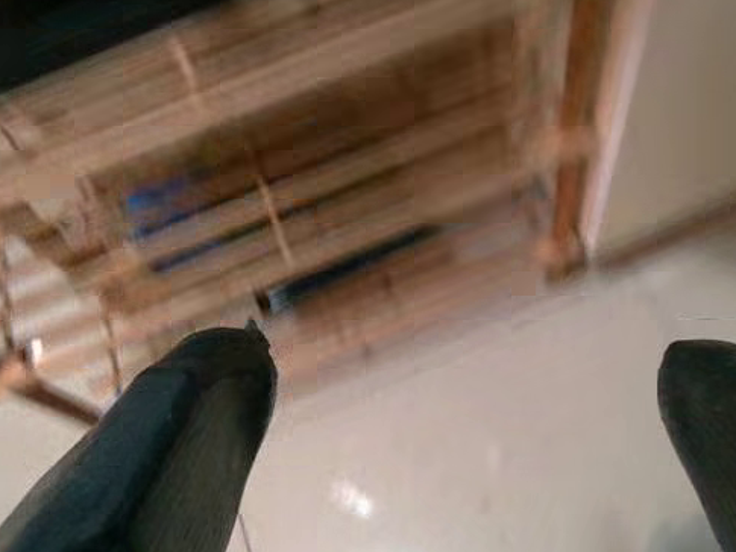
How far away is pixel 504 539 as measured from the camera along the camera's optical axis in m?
0.665

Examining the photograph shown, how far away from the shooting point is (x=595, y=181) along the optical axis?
0.562 meters

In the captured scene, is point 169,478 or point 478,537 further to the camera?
point 478,537

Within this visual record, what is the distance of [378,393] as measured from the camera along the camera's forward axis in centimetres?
78.8

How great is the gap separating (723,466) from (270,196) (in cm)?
50.6

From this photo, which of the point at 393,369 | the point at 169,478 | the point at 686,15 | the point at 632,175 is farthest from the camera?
the point at 393,369

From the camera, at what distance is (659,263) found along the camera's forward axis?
814mm

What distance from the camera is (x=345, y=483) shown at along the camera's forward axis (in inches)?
28.93

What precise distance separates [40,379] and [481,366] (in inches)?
19.28

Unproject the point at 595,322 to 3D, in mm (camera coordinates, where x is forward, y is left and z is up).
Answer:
(788, -301, -62)

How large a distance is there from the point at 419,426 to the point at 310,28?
507mm

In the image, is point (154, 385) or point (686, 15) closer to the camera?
point (154, 385)

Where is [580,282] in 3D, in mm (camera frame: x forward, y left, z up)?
(795, -282, -10)

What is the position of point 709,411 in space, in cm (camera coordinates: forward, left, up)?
(8.2, -4.8, -1.9)

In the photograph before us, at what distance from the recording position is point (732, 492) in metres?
0.077

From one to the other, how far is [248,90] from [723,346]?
354mm

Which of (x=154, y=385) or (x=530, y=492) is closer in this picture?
(x=154, y=385)

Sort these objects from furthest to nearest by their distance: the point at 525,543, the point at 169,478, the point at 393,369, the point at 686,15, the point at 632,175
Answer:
the point at 393,369 → the point at 525,543 → the point at 632,175 → the point at 686,15 → the point at 169,478

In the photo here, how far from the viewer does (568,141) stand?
1.811ft

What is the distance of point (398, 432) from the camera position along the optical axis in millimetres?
754

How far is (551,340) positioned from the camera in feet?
2.576

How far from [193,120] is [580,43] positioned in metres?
0.273

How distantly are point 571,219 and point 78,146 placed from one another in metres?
0.474
